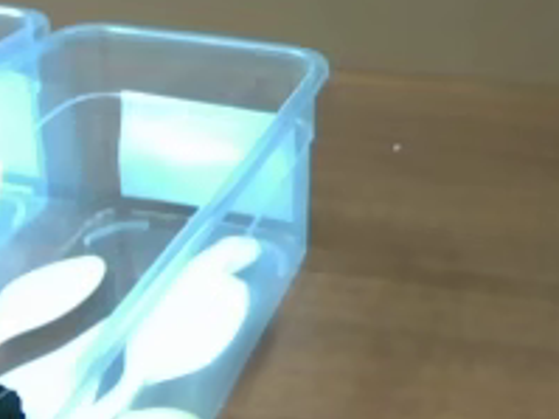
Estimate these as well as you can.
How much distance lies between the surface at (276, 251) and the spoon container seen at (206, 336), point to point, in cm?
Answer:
7.0 cm
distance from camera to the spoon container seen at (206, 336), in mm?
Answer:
375 mm
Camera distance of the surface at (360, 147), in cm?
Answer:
54.3 cm
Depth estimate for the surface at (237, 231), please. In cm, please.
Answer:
37.4 cm
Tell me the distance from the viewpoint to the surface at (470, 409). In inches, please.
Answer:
14.2 in
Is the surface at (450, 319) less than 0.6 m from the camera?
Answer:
yes
